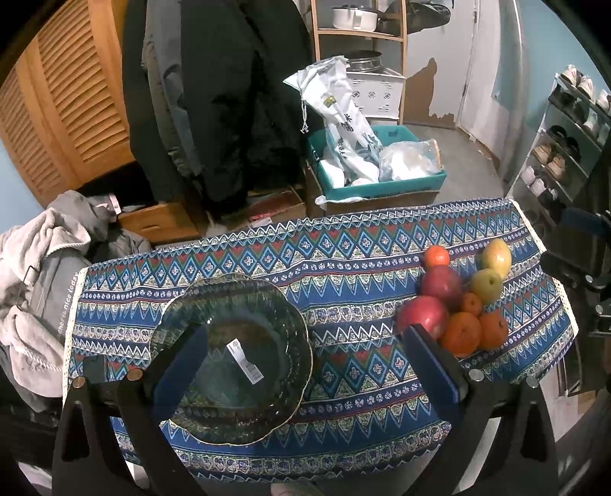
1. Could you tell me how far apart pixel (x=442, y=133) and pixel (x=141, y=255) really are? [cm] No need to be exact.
193
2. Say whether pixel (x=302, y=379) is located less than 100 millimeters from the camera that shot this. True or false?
False.
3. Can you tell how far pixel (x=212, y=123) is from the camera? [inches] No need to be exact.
16
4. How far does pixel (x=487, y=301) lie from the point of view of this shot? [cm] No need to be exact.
29
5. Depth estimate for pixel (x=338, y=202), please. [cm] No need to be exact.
53
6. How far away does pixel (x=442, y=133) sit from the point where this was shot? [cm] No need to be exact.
137
